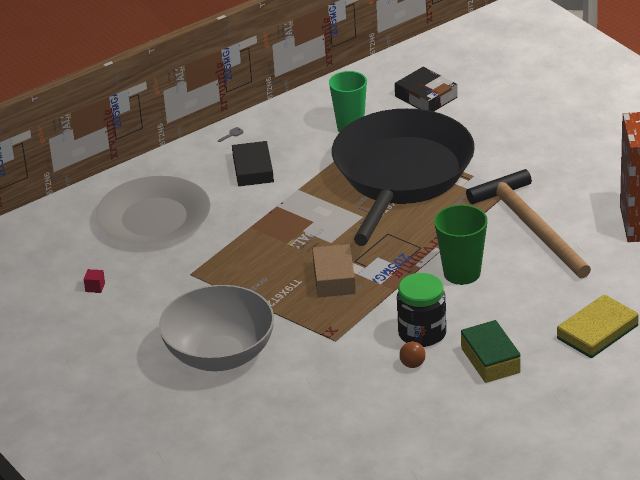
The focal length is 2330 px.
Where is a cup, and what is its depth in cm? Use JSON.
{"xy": [461, 242], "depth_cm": 361.9}
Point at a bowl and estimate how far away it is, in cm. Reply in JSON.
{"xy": [217, 326], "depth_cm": 362.1}
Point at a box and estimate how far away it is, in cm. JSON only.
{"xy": [252, 163], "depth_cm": 393.8}
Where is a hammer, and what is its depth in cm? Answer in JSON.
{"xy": [528, 216], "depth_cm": 377.5}
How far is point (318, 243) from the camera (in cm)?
378.7
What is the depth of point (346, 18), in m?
4.270
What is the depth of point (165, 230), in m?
3.835
